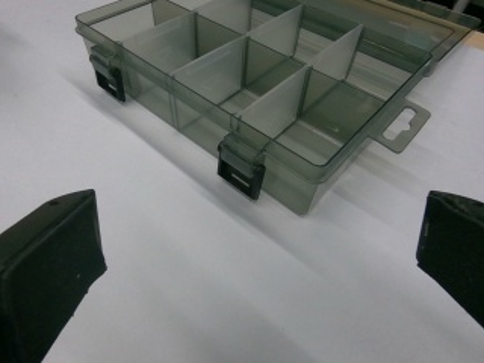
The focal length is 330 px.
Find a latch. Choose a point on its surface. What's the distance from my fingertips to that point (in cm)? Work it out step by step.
Where the fingertips would meet: pixel (256, 200), depth ≈ 11.2 cm
Latch: pixel (108, 73), depth ≈ 20.8 cm
Ahead = object depth - fingertip depth = 20.8 - 11.2 = 9.6 cm
Right of the fingertips ≈ -8.7 cm
Down from the fingertips ≈ -7.5 cm
Straight-line distance = √(ahead² + right² + down²) = √(9.6² + (-8.7)² + (-7.5)²) = 15.0 cm
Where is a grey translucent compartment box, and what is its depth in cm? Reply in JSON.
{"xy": [221, 56], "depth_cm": 20.3}
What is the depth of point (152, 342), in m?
0.134
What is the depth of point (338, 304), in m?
0.146
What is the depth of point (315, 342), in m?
0.136
